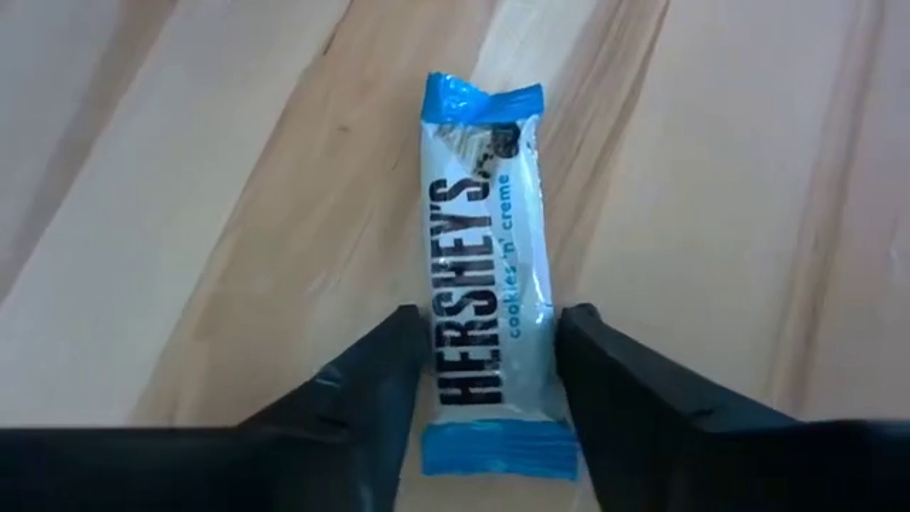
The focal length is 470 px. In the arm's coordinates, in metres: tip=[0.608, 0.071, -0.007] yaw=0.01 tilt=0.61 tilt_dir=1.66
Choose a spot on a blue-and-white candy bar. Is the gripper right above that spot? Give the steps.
Blue-and-white candy bar: pixel (488, 270)
Going straight down, the gripper lands at: (497, 331)
Gap right in the image ≈ -0.003 m
Gap up in the image ≈ 0.010 m
Image right, in the arm's axes = (cos(yaw), sin(yaw)) = (cos(0.01), sin(0.01)) = (1.000, 0.010)
Image up, in the arm's axes = (-sin(yaw), cos(yaw)) = (-0.010, 1.000)
Move = gap right × image right + gap up × image up = -0.003 × (1.000, 0.010) + 0.010 × (-0.010, 1.000) = (-0.003, 0.010) m
New position = tip + move = (0.608, 0.071) + (-0.003, 0.010) = (0.605, 0.081) m
Length of the move = √((-0.003)² + 0.010²) = 0.010 m
Lined up (within 0.02 m)? 0.010 < 0.02, so yes
